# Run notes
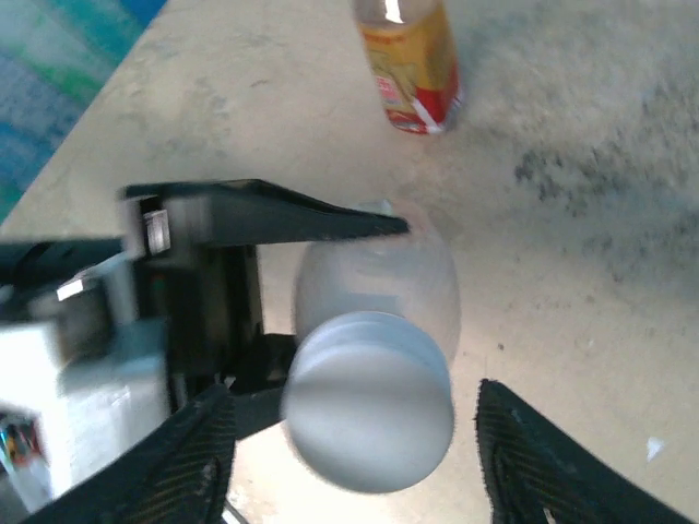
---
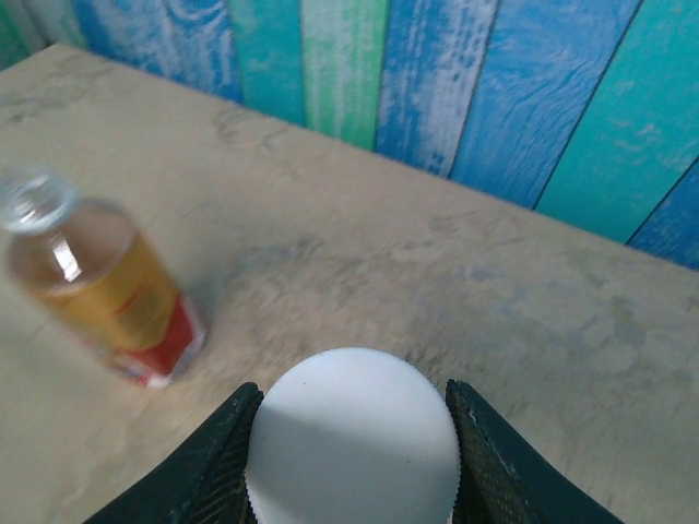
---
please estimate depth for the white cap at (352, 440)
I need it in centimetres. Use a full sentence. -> The z-distance from the camera to the white cap at (352, 440) is 8.0 centimeters.
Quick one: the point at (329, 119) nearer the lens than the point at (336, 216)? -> no
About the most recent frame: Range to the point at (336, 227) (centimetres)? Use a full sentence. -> The point at (336, 227) is at a depth of 41.8 centimeters.
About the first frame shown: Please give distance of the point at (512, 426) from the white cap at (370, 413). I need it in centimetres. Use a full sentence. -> Measured point to point, the point at (512, 426) and the white cap at (370, 413) are 3.3 centimeters apart.
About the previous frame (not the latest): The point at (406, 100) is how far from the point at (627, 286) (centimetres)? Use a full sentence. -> The point at (406, 100) lies at a distance from the point at (627, 286) of about 23.3 centimeters.
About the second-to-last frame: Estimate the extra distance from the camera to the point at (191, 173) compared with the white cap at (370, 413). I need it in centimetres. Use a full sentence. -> The point at (191, 173) is farther from the camera than the white cap at (370, 413) by 41.6 centimeters.
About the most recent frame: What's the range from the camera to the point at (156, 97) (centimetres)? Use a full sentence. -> The camera is separated from the point at (156, 97) by 54.3 centimeters.
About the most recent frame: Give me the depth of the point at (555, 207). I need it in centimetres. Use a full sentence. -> The camera is separated from the point at (555, 207) by 43.9 centimeters.
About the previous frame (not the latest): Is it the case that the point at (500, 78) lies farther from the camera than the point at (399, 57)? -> yes
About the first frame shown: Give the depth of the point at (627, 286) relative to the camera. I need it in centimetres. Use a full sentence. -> The point at (627, 286) appears at a camera distance of 32.5 centimeters.
